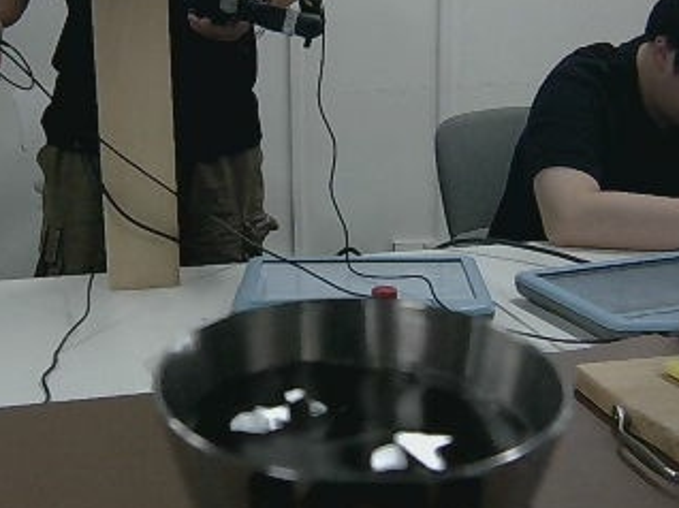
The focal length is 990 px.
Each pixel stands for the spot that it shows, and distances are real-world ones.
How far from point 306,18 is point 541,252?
1.518 ft

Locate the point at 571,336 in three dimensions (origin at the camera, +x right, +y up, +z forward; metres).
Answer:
(0.254, -0.090, 1.125)

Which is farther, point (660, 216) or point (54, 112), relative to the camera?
point (54, 112)

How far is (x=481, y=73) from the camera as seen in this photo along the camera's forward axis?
276.7cm

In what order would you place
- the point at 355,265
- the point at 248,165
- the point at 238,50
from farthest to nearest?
1. the point at 248,165
2. the point at 238,50
3. the point at 355,265

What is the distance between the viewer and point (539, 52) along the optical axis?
9.206ft

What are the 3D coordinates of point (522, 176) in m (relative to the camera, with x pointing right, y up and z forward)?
(0.308, 0.133, 1.702)

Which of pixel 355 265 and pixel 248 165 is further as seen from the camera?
pixel 248 165

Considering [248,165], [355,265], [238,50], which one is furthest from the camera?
[248,165]

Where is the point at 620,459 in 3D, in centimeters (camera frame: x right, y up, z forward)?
(16.6, -12.2, 61.4)

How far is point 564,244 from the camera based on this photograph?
1505mm

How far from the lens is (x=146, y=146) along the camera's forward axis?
4.127 feet

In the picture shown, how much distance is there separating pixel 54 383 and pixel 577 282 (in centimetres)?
63.0

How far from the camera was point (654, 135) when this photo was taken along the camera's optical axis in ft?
5.36

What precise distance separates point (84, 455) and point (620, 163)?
120.3cm

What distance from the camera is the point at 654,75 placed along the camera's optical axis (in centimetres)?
160.8

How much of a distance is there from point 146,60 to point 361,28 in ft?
4.88

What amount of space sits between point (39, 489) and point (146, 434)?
0.09 m

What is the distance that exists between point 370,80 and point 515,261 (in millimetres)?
1370

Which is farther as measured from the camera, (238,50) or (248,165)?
(248,165)

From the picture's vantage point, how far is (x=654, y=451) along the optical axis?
0.62m

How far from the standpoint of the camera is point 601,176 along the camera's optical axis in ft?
5.18

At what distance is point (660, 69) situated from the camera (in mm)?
1590
